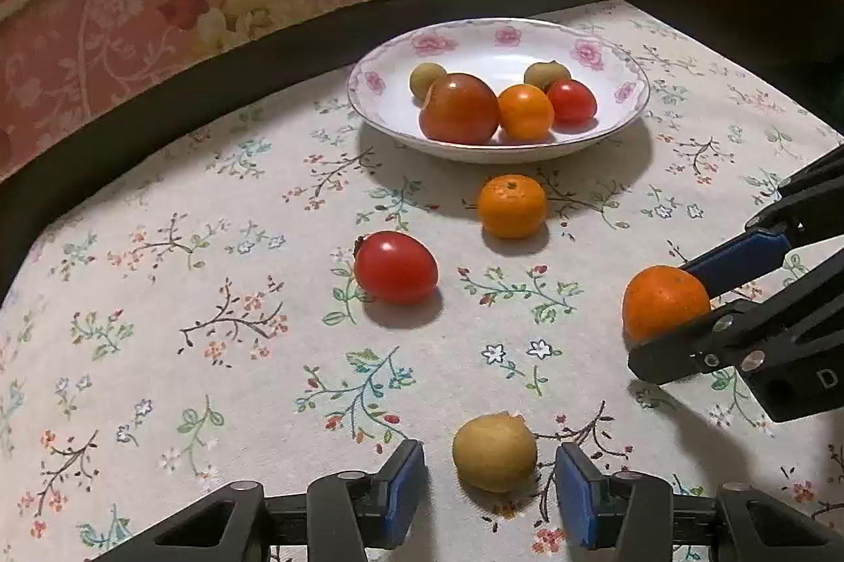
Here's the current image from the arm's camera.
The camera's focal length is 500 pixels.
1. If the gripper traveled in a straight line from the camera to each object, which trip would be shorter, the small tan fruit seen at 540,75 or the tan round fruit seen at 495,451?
the tan round fruit
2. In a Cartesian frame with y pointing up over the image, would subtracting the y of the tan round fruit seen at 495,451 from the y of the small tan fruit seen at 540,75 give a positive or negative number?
positive
